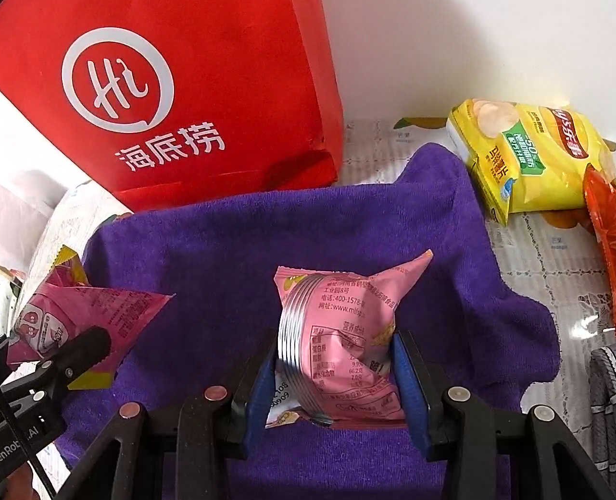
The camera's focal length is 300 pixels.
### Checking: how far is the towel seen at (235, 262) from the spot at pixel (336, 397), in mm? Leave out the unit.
145

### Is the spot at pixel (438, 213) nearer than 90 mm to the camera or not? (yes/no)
no

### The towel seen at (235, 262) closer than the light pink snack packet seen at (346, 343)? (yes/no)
no

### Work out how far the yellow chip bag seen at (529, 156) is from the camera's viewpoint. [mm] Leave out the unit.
159

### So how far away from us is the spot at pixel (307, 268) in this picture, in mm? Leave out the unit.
200

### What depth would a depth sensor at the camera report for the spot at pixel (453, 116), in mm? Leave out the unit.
213

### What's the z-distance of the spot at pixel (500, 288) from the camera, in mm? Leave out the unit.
134

